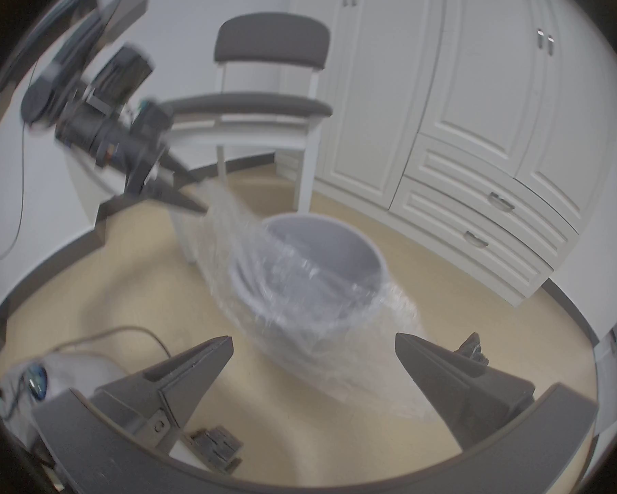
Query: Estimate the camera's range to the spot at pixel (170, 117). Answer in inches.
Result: 9.1in.
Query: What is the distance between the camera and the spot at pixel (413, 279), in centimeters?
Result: 57.6cm.
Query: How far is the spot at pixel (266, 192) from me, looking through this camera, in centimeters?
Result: 93.9cm.
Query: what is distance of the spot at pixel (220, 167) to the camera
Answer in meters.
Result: 0.664m.
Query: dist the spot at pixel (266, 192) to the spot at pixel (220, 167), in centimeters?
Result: 30.8cm.
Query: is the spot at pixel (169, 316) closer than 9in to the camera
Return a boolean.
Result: False
